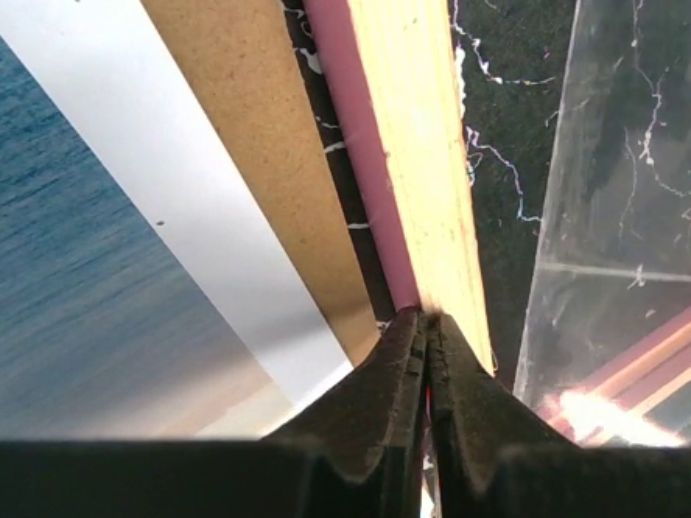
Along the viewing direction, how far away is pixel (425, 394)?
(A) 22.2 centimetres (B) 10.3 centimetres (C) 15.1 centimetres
B
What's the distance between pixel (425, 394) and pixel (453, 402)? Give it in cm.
1.3 centimetres.
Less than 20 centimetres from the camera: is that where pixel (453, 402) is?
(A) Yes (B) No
A
